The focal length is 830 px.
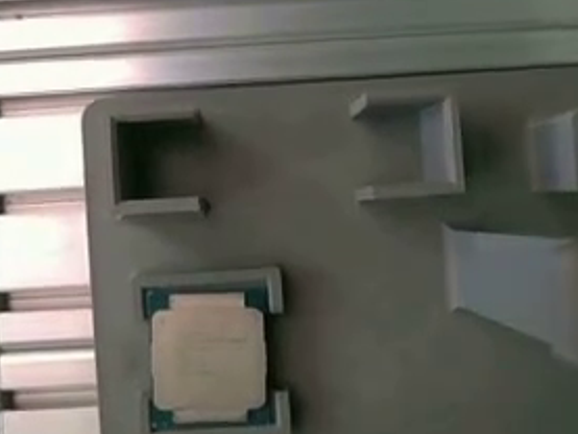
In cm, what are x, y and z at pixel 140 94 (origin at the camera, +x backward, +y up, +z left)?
(-33.5, 5.0, 6.1)

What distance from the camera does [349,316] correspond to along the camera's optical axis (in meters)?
0.334

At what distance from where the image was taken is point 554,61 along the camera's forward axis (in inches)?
13.53

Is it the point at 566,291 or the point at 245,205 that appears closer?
the point at 566,291

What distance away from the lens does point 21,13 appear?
33.3 centimetres

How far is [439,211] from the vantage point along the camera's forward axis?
0.336 metres

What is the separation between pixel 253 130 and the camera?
33.1 centimetres

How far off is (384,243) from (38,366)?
14.9cm

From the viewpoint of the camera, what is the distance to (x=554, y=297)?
0.207 meters

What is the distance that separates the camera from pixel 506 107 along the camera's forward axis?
337 millimetres

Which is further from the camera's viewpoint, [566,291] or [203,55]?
[203,55]

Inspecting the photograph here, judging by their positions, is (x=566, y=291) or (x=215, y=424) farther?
(x=215, y=424)

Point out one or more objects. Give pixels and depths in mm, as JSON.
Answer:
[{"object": "cpu", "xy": [209, 359], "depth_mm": 315}, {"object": "grey fixture tray", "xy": [395, 318], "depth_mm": 335}]

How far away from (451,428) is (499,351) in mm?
36

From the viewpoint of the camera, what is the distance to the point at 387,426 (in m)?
0.336

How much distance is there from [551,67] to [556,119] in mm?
44

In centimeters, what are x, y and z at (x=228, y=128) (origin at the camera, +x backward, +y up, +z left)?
(-33.0, 3.6, 2.4)

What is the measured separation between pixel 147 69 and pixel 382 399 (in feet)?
0.534
